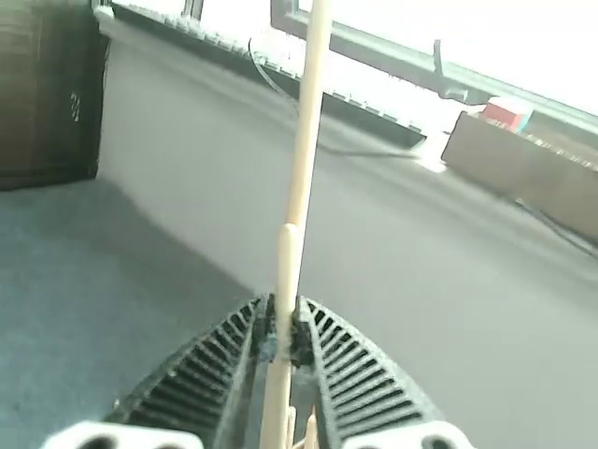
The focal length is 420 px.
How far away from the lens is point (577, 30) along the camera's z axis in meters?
0.64

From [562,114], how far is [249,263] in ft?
1.85

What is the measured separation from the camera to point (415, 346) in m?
0.49

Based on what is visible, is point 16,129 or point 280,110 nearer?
point 280,110

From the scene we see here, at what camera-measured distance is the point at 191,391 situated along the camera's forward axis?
0.287 ft

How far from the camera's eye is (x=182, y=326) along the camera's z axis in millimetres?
521

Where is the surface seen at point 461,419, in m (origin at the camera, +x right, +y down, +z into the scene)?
(0.173, 0.222, 0.485)

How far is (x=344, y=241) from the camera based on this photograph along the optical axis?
1.661 feet

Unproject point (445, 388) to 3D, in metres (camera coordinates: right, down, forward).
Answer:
(0.155, 0.187, 0.485)

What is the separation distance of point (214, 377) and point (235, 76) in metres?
0.46

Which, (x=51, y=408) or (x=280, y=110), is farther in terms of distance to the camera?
(x=280, y=110)

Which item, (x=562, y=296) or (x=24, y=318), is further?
(x=24, y=318)

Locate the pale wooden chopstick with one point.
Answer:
[305, 141]

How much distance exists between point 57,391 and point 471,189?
1.415 feet

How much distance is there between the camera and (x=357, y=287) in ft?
1.69

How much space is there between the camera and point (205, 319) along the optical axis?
0.54 m

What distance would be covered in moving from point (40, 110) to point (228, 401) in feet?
2.38

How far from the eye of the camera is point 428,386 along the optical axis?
49.8 centimetres
